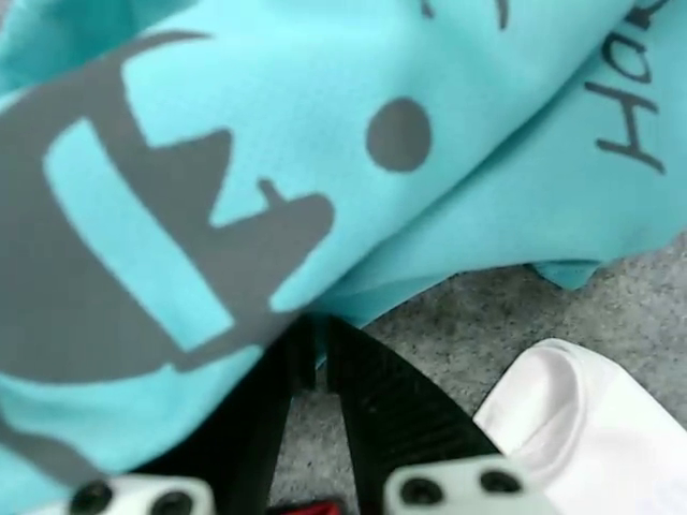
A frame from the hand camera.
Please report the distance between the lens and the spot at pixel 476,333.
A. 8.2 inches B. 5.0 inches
B
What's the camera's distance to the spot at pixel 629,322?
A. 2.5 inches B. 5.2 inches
B
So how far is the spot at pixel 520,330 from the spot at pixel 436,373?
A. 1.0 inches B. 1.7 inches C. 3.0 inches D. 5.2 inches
A
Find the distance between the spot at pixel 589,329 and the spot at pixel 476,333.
1.3 inches
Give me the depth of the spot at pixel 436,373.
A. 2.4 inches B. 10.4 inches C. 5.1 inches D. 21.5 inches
C
